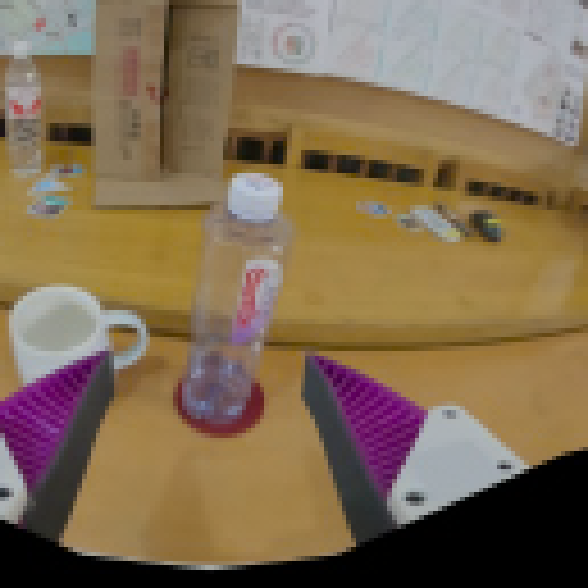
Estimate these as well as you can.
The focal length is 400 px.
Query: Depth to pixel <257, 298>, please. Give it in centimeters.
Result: Approx. 26.8 cm
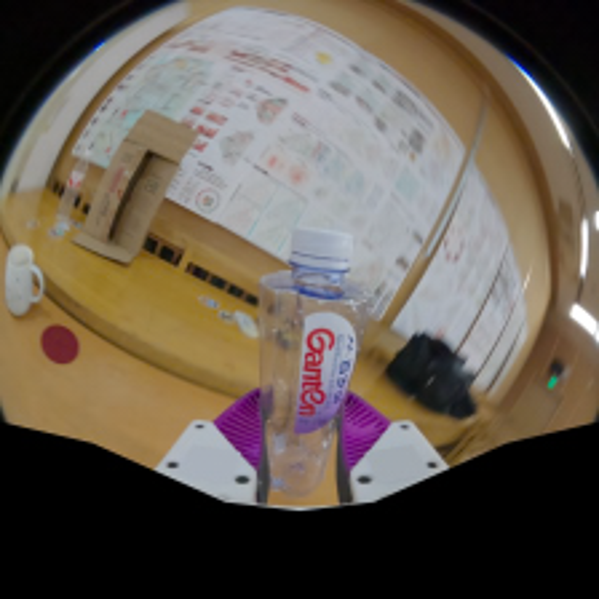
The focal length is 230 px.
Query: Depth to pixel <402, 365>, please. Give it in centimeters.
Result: Approx. 91.6 cm
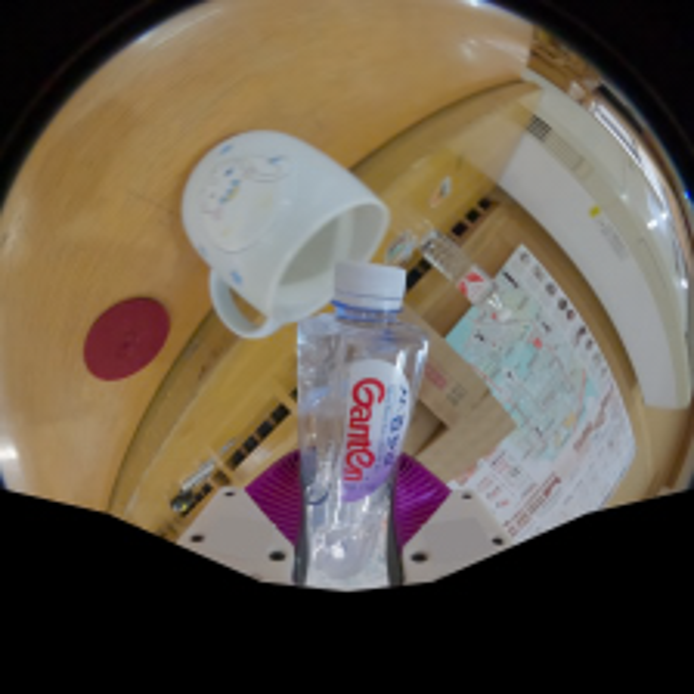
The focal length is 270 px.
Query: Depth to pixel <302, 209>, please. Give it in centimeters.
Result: Approx. 8.9 cm
